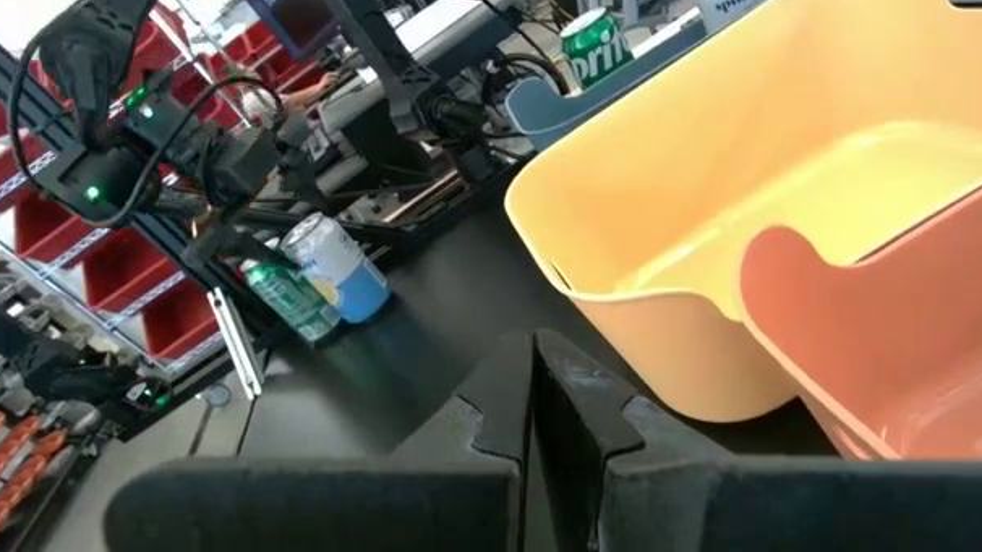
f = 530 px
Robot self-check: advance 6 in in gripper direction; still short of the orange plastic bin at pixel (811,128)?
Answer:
Yes.
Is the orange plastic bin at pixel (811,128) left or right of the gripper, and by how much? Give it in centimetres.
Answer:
Right 22.2 cm.
